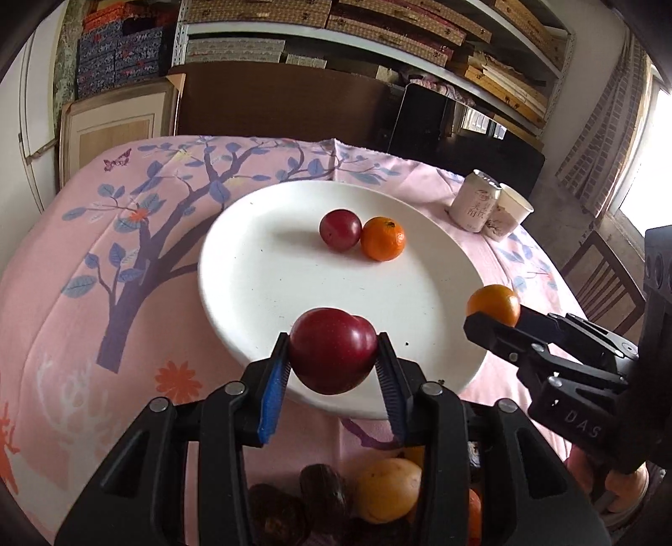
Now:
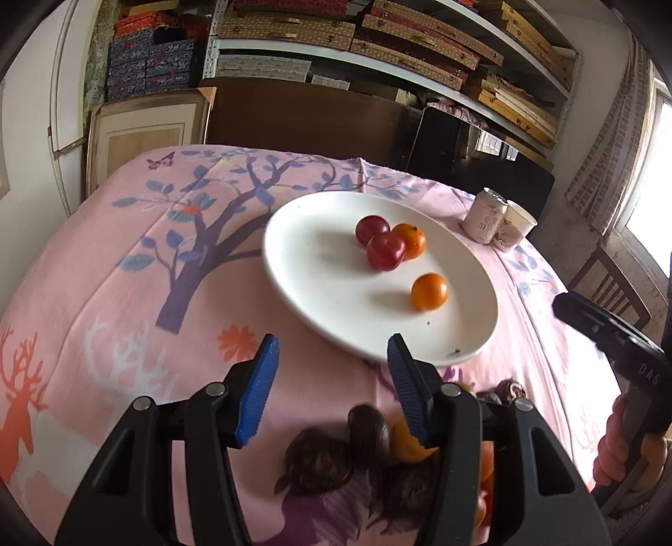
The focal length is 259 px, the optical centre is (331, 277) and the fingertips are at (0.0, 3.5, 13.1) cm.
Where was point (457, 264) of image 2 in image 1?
[443, 263]
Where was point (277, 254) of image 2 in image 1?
[217, 267]
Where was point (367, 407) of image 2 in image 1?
[323, 466]
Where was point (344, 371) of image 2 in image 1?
[300, 415]
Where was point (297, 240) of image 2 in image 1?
[249, 245]
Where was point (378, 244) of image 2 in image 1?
[346, 244]
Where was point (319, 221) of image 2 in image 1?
[277, 219]
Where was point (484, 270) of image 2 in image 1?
[475, 271]
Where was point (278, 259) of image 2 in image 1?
[219, 274]
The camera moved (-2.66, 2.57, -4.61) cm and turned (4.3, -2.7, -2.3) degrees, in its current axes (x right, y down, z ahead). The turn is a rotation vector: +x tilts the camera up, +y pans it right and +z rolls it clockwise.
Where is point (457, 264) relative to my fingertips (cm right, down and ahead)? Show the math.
Match in image 1: (443, 263)
Lens distortion: small
Corrected for the turn = (443, 263) rotated by (-4.3, 2.7, 2.3) degrees = (458, 287)
Parallax in y = 287 − 264 = 23 px
Pixels from centre = 287 − 277 = 10 px
Depth = (focal length × move down − pixels from centre × move ahead) / parallax = (259 × 2.57 − 10 × (-4.61)) / 23 = (665.63 − (-46.1)) / 23 = 711.73 / 23 = 30.9 cm
Right of the camera ≈ 16.3 cm
Down from the camera ≈ -1.6 cm
From the fingertips = (right, down, depth) − fingertips = (16.3, -1.6, 30.9) − (0.0, 3.5, 13.1) = (16.3, -5.1, 17.8) cm
Between the fingers? no
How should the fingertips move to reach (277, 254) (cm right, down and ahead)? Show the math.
Match in image 1: (217, 267)
Lens distortion: too large to triangulate
Depth by eye ≈ 22.8 cm
Right of the camera = (x − centre x) × depth / focal length = (277 − 331) × 22.8 / 259 = -4.8 cm
Down from the camera = (y − centre y) × depth / focal length = (254 − 277) × 22.8 / 259 = -2.0 cm
From the fingertips = (right, down, depth) − fingertips = (-4.8, -2.0, 22.8) − (0.0, 3.5, 13.1) = (-4.8, -5.5, 9.7) cm
Between the fingers? no
